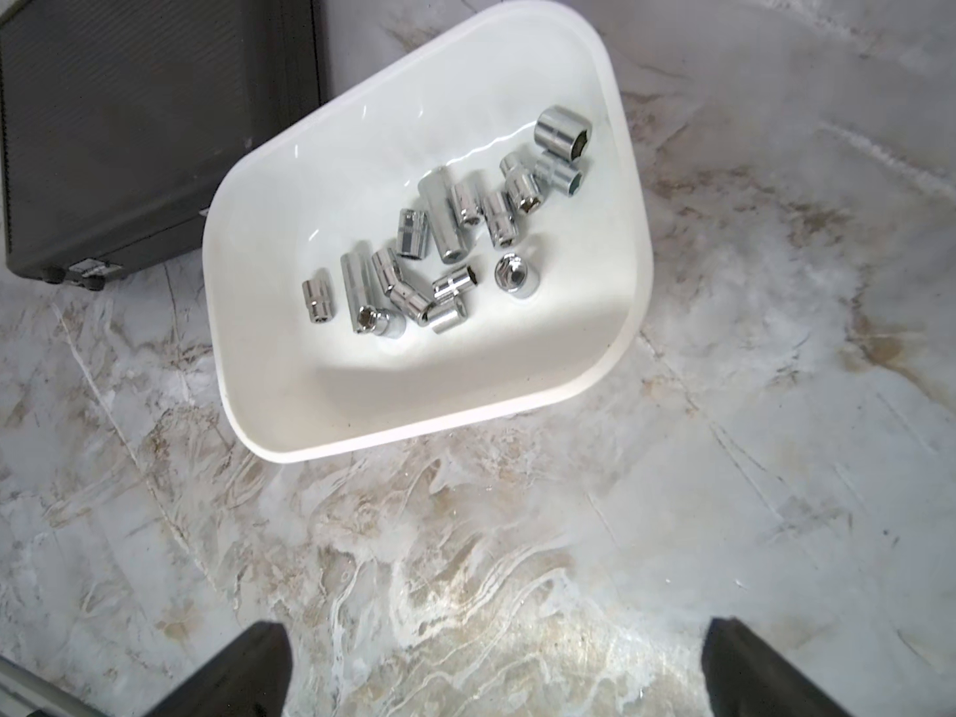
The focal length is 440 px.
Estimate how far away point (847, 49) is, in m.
0.20
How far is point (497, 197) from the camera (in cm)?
24.8
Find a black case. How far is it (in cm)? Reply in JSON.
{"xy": [142, 91], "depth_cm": 29.6}
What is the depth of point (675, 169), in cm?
22.5
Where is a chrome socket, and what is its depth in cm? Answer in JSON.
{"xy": [563, 129], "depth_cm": 22.5}
